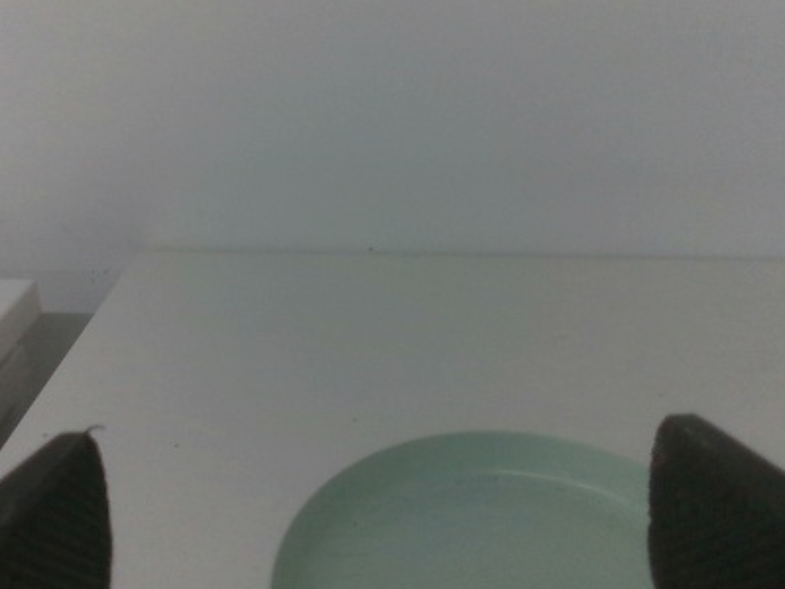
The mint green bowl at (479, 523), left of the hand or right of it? Right
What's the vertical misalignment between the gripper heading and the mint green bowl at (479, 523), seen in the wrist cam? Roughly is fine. Down 172 mm
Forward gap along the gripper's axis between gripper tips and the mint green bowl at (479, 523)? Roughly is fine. 220 mm
